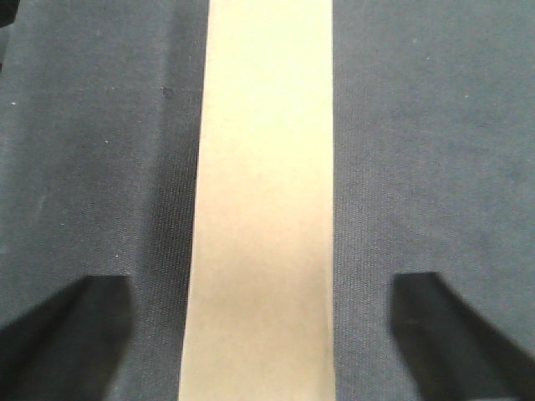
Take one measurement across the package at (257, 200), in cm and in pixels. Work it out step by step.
Physical span ≈ 4.6 cm
Edges: (196, 200), (332, 200)
Apparent span = 332 - 196 = 136 px
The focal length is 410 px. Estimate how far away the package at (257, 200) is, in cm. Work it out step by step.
Distance = focal length × physical span / apparent span = 410 × 4.6 / 136 = 13.9 cm
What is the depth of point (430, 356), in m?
0.08
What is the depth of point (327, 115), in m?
0.15
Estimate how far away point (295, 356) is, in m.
0.12
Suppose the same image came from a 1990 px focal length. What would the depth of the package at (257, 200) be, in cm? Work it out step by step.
Distance = focal length × physical span / apparent span = 1990 × 4.6 / 136 = 67.3 cm
